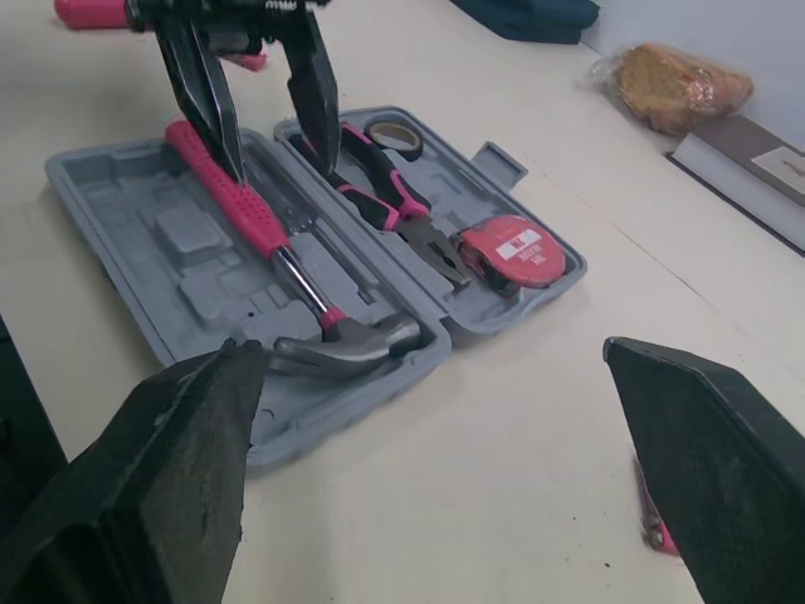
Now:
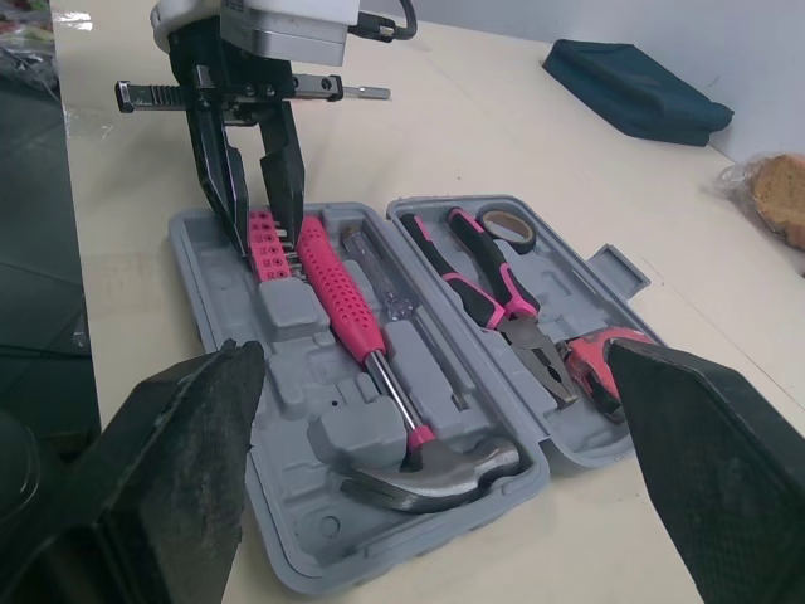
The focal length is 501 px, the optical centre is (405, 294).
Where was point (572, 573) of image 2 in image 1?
[480, 420]
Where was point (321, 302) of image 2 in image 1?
[222, 225]
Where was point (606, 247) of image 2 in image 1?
[487, 144]
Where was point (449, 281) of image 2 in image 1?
[344, 192]
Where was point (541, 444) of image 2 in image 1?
[442, 321]
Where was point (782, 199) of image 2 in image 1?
[644, 87]
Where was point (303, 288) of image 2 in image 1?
[202, 215]
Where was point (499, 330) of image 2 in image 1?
[396, 230]
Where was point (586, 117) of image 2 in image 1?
[464, 23]
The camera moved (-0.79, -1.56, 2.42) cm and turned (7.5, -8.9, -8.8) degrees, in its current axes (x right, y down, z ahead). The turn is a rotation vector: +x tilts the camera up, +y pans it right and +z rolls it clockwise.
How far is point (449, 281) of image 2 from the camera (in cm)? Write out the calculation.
In image 1: (344, 192)
Lens distortion: small
Corrected for the turn = (344, 192) rotated by (-7.5, 8.9, 8.8) degrees = (433, 257)
Parallax in y = 257 - 281 = -24 px
Pixels from centre = 257 - 294 = -37 px
Depth = (focal length * move down - pixels from centre * move ahead) / parallax = (501 * (-1.56) - (-37) * 2.42) / (-24) = (-781.56 - (-89.54)) / (-24) = -692.02 / (-24) = 28.8 cm
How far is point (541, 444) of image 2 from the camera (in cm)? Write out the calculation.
In image 1: (442, 321)
Lens distortion: small
Corrected for the turn = (442, 321) rotated by (-7.5, 8.9, 8.8) degrees = (513, 401)
Parallax in y = 401 - 444 = -43 px
Pixels from centre = 401 - 294 = 107 px
Depth = (focal length * move down - pixels from centre * move ahead) / parallax = (501 * (-1.56) - 107 * 2.42) / (-43) = (-781.56 - 258.94) / (-43) = -1040.5 / (-43) = 24.2 cm
